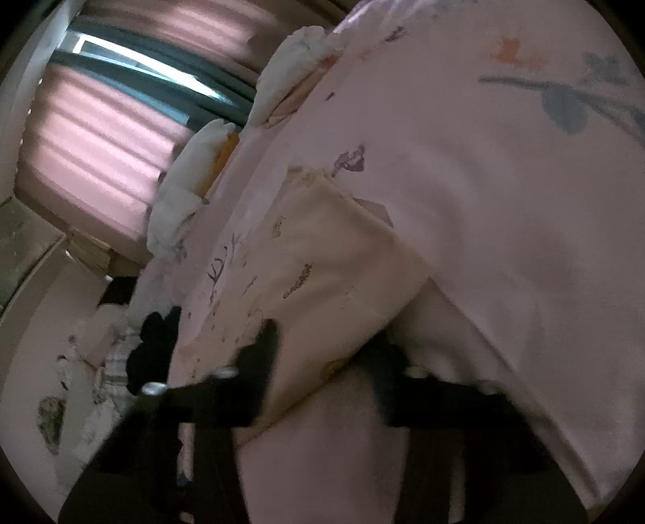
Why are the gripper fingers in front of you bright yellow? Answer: They aren't yellow; the gripper fingers are black.
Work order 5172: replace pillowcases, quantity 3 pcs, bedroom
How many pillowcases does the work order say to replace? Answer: The work order says to replace 3 pillowcases.
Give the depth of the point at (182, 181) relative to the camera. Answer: about 672mm
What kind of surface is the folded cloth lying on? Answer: It is lying on pale pink bedding with a printed pattern.
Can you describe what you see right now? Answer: I see my black gripper fingers over a folded, pale patterned cloth on pink printed bedding, with a curtained window and a heap of fabrics in the background.
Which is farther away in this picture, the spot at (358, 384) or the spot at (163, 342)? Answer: the spot at (163, 342)
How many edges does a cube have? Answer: A cube has 12 edges.
